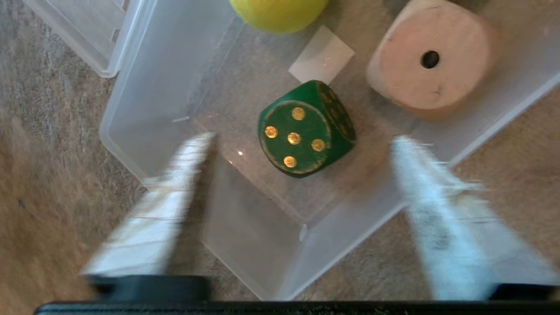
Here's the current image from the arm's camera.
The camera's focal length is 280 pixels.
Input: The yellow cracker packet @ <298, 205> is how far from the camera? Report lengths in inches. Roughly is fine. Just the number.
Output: Not in this picture
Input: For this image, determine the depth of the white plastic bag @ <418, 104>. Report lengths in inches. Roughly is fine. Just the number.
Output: Not visible
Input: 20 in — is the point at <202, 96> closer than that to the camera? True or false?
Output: True
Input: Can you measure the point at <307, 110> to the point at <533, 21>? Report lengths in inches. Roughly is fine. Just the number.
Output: 5
